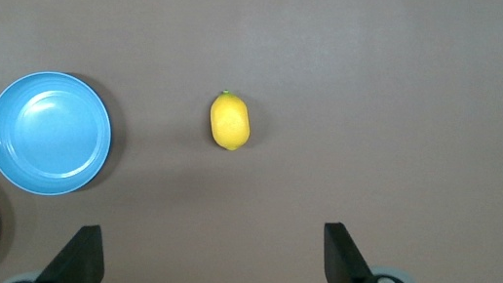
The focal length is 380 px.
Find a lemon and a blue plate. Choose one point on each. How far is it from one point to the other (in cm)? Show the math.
Lemon: at (229, 111), depth ≈ 56.6 cm
Blue plate: at (49, 129), depth ≈ 61.4 cm
Difference in the image plane ≈ 29.8 cm
Depth difference = 61.4 − 56.6 = 4.8 cm
Straight-line distance = √(difference in the image plane² + depth difference²) = √(29.8² + 4.8²) = 30.2 cm
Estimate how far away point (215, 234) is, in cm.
62.6
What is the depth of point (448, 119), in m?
0.62
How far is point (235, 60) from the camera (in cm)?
62.3
